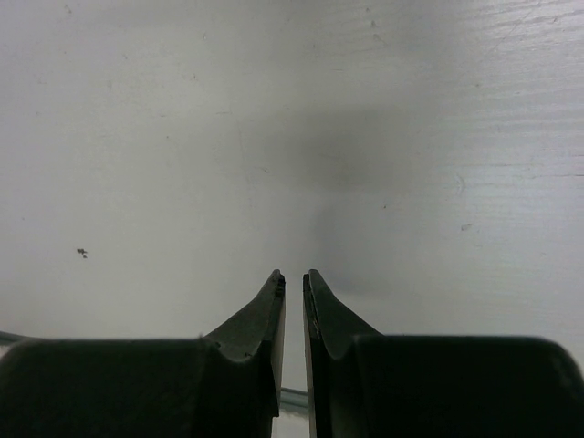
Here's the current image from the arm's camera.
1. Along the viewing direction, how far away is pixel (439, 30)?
13.7 centimeters
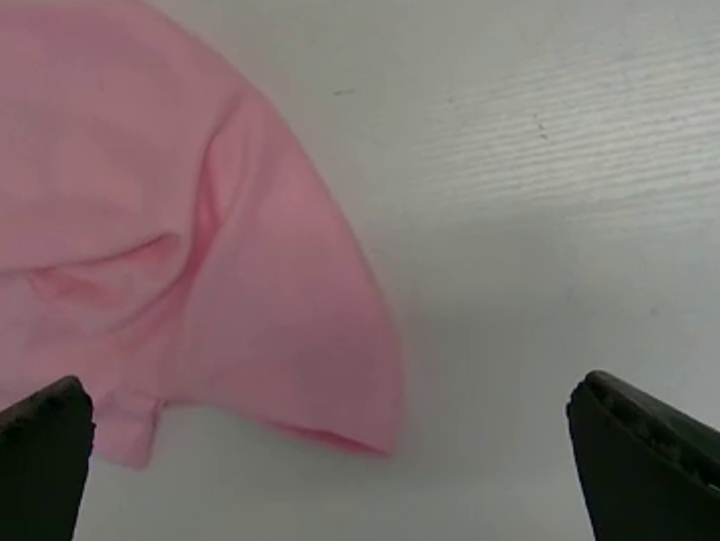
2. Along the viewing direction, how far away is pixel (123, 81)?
39.6 centimeters
